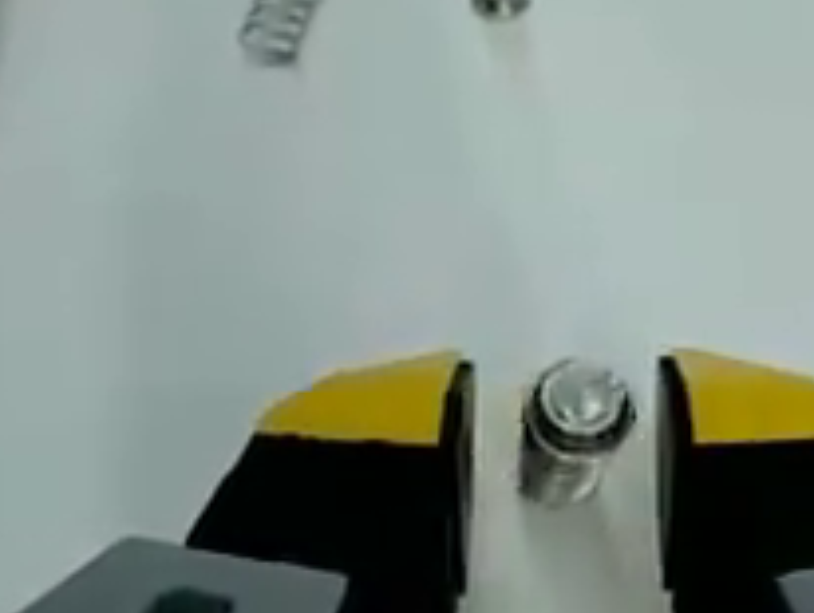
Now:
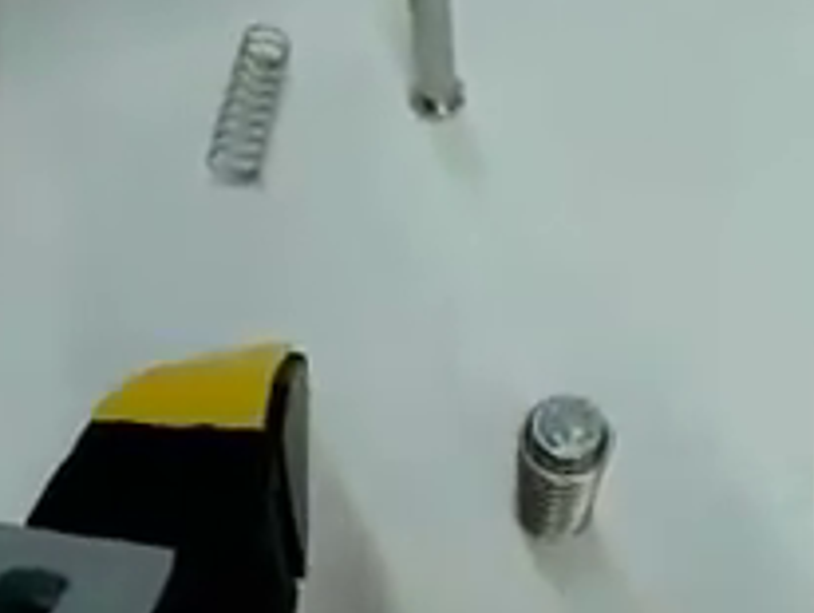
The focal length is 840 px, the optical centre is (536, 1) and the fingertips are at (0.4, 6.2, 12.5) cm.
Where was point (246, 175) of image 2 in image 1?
[282, 56]
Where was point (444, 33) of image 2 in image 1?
out of view
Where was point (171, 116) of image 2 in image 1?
out of view
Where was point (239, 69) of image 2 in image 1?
out of view
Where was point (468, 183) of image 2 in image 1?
[521, 93]
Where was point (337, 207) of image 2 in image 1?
[378, 103]
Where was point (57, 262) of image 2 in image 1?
[71, 124]
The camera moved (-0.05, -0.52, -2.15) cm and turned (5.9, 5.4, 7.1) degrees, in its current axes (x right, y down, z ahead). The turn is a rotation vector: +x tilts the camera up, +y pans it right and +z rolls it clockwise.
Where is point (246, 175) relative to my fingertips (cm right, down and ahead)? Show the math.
Same point in image 1: (282, 56)
Lens distortion: too large to triangulate
Depth ≈ 22.5 cm
Right of the camera ≈ -8.2 cm
Down from the camera ≈ 4.9 cm
From the fingertips = (right, down, depth) - fingertips = (-8.2, 4.9, 22.5) - (0.4, 6.2, 12.5) = (-8.6, -1.3, 10.0) cm
If I closed now, would that point be between the fingertips? no
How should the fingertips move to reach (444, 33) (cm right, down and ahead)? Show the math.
Same point in image 1: out of view, so can't triangulate
Depth ≈ 23.2 cm
Right of the camera = (x - centre x) * depth / focal length = (444 - 536) * 23.2 / 840 = -2.5 cm
Down from the camera = (y - centre y) * depth / focal length = (33 - 1) * 23.2 / 840 = 0.9 cm
From the fingertips = (right, down, depth) - fingertips = (-2.5, 0.9, 23.2) - (0.4, 6.2, 12.5) = (-2.9, -5.3, 10.7) cm
If I closed now, would that point be between the fingertips? no
